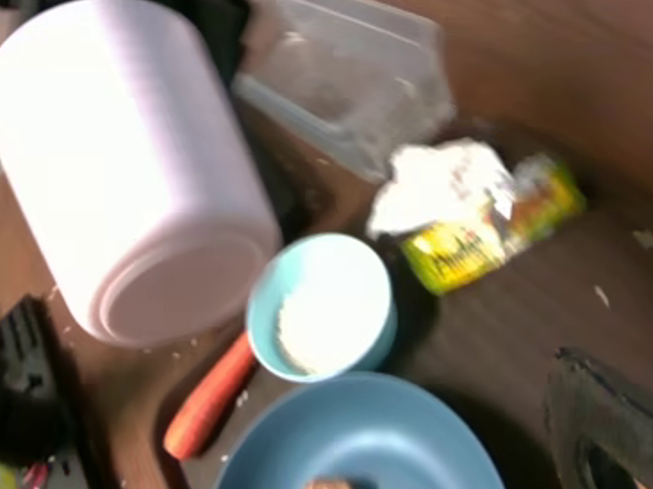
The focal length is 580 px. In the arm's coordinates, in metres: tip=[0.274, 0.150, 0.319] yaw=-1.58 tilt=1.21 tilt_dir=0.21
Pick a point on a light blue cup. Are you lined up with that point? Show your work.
Light blue cup: pixel (325, 263)
Where the gripper would land if lowered straight down: below the image
Gap right in the image ≈ -0.114 m
Gap up in the image ≈ 0.233 m
Image right, in the arm's axes = (cos(yaw), sin(yaw)) = (cos(-1.58), sin(-1.58)) = (-0.009, -1.000)
Image up, in the arm's axes = (-sin(yaw), cos(yaw)) = (1.000, -0.009)
Move = gap right * image right + gap up * image up = -0.114 * (-0.009, -1.000) + 0.233 * (1.000, -0.009) = (0.234, 0.112) m
New position = tip + move = (0.274, 0.150) + (0.234, 0.112) = (0.508, 0.262) m
Length of the move = sqrt(0.234^2 + 0.112^2) = 0.259 m
Lined up (within 0.02 m)? 0.259 >= 0.02, so no
